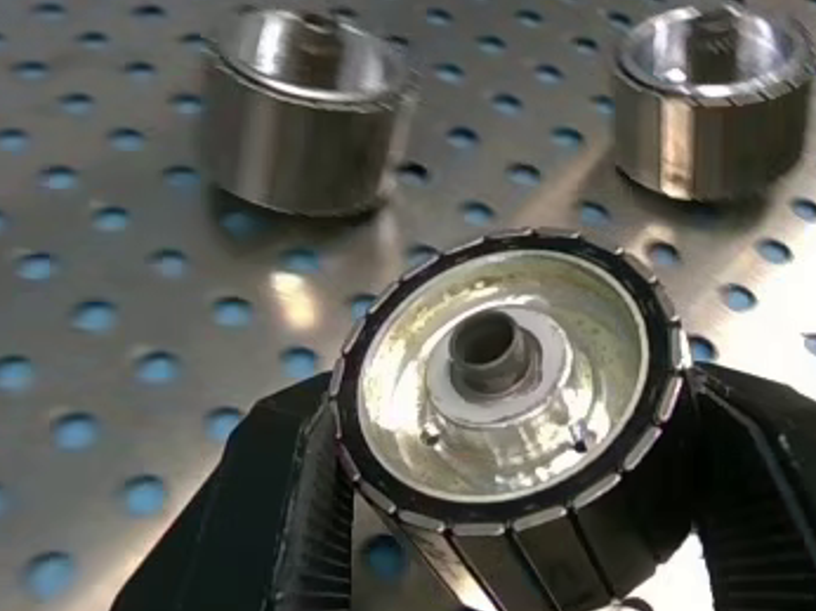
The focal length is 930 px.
Q1. Does the metal roller located at 713,81 measure less than 2 cm from side to side?
A1. No

Q2. From this vantage point, how far off is the metal roller located at 713,81?
A2. 16.8 cm

